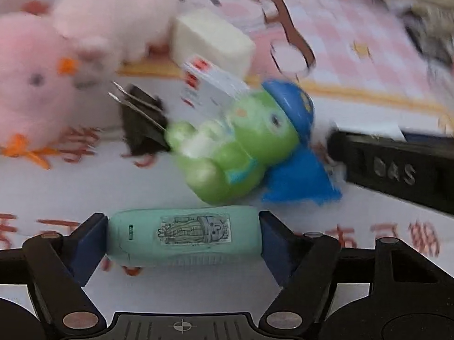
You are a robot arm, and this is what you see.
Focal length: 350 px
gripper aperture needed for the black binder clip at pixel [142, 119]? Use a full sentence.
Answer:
The black binder clip at pixel [142, 119] is approximately 2.9 cm in width.
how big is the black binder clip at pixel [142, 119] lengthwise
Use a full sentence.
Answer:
The length of the black binder clip at pixel [142, 119] is about 4.7 cm.
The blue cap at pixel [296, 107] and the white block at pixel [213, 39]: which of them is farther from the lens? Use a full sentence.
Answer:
As for the blue cap at pixel [296, 107] and the white block at pixel [213, 39], the farther away is the white block.
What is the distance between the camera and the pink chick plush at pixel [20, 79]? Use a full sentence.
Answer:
Relative to the camera, the pink chick plush at pixel [20, 79] sits at a depth of 14.1 cm.
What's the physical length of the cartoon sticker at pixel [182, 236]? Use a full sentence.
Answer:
The longest visible dimension of the cartoon sticker at pixel [182, 236] is 2.9 cm.
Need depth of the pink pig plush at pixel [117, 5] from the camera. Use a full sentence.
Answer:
Along the camera's viewing axis, the pink pig plush at pixel [117, 5] is 20.2 cm out.
